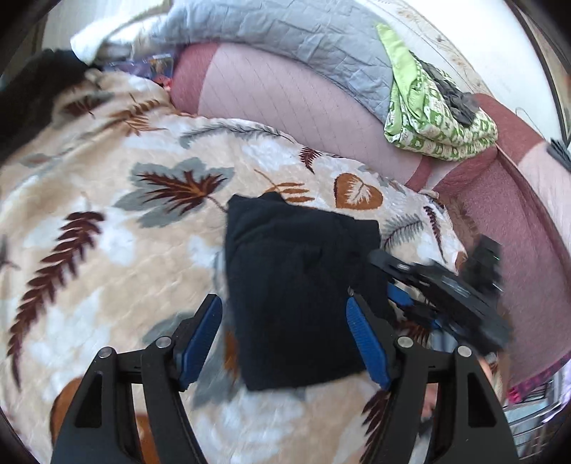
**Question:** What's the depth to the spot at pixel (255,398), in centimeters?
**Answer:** Depth: 15.5cm.

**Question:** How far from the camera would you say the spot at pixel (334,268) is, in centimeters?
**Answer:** The depth is 23.2cm.

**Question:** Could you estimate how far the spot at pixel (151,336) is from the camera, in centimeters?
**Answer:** Looks like 15.2cm.

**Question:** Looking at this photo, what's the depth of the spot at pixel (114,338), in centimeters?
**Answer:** 13.3cm from the camera.

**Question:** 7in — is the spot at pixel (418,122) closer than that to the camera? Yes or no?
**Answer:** No.

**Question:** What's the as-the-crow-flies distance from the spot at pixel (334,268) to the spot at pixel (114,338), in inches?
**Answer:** The distance is about 9.1in.

